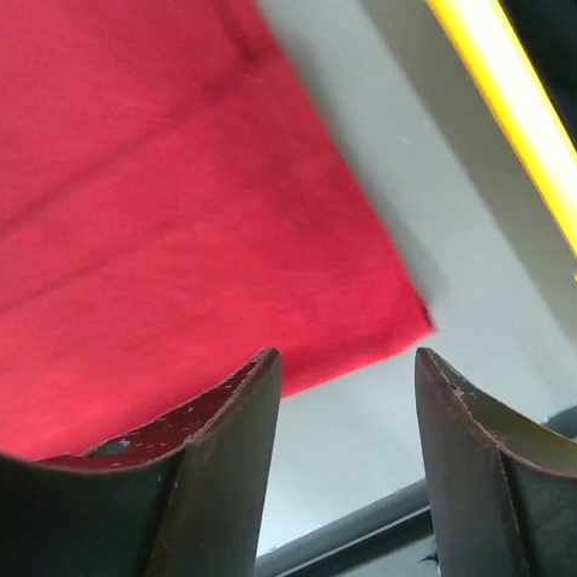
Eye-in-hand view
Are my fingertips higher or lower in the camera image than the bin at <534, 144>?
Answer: lower
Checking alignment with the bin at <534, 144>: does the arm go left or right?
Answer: right
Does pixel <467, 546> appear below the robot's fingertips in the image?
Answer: yes
